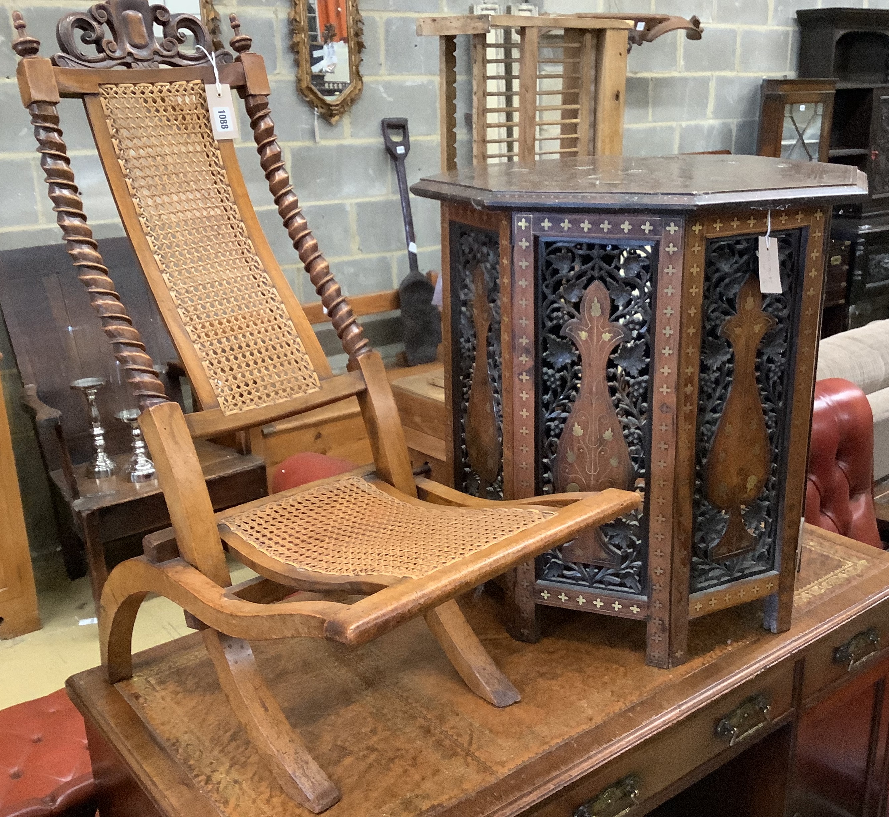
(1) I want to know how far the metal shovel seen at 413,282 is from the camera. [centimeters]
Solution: About 451.5 centimeters.
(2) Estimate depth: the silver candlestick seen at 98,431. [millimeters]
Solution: About 3687 millimeters.
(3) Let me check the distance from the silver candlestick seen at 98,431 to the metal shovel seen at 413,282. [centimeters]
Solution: About 129.0 centimeters.
